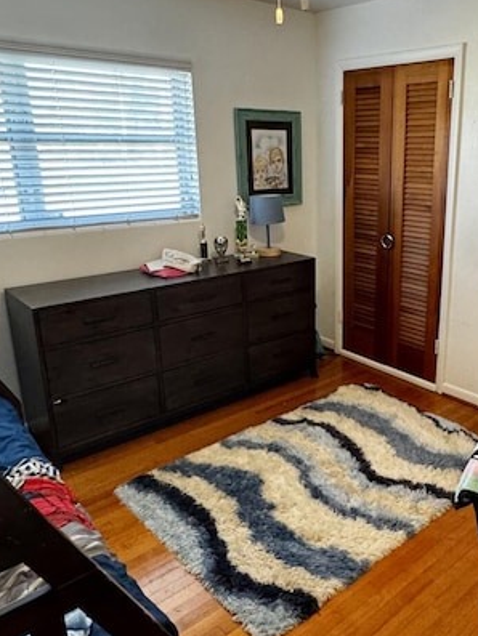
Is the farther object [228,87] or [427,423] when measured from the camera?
[228,87]

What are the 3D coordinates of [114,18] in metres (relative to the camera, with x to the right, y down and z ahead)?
(-0.63, -1.62, 3.04)

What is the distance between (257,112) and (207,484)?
7.79 ft

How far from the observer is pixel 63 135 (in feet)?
10.1

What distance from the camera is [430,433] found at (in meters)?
2.85

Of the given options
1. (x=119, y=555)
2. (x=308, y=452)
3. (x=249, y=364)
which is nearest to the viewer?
(x=119, y=555)

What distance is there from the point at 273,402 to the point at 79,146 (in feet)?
6.05

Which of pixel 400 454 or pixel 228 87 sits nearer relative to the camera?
pixel 400 454

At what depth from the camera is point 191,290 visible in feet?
10.2

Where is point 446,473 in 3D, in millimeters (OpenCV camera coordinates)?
(1031, 763, 2511)

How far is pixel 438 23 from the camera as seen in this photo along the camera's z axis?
112 inches

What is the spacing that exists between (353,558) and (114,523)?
3.43ft

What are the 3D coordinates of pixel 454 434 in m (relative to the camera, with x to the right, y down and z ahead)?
(1.21, 0.65, 2.82)

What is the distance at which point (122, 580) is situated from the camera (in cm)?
160

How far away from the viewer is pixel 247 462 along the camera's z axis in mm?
2777

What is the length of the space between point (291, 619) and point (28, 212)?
2.36 m

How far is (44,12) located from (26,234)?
1.11 metres

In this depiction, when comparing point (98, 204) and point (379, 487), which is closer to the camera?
point (379, 487)

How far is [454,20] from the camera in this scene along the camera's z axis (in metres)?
2.76

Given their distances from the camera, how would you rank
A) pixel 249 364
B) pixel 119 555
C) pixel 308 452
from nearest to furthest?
1. pixel 119 555
2. pixel 308 452
3. pixel 249 364

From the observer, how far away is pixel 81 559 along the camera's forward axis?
1123mm

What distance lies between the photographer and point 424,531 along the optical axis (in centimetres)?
219

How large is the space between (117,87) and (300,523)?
2514 mm
